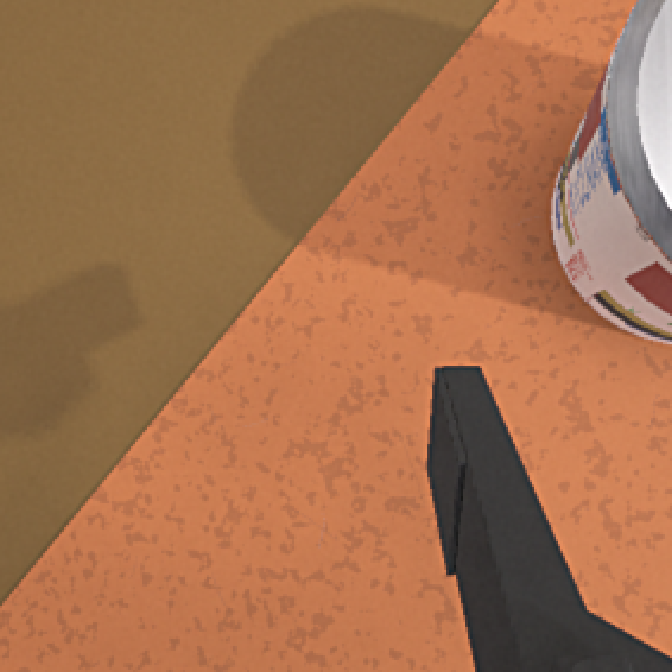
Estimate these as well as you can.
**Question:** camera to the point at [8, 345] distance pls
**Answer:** 26.5 centimetres.

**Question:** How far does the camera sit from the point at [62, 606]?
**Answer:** 25.8 centimetres.

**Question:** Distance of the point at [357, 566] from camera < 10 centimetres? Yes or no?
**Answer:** No.

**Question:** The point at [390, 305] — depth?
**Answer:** 24.1 centimetres.

